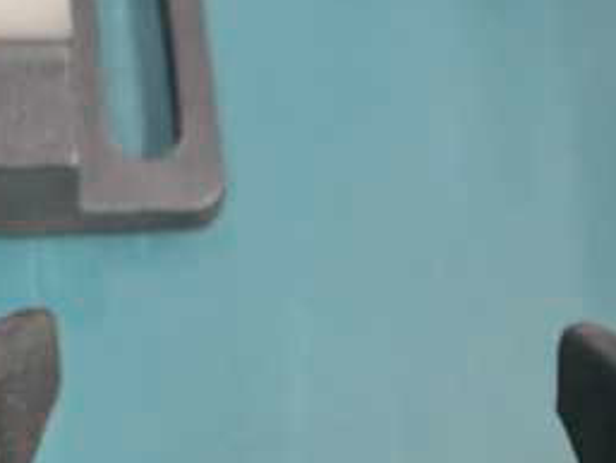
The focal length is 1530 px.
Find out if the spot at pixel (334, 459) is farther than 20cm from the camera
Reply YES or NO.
YES
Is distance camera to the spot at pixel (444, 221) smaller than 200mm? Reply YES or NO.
NO
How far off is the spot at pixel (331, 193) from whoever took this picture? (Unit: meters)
0.344m
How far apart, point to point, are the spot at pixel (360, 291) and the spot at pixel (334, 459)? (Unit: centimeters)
4.1cm
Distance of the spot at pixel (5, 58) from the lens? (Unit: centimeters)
31.0cm
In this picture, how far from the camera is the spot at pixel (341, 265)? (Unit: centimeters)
33.4cm
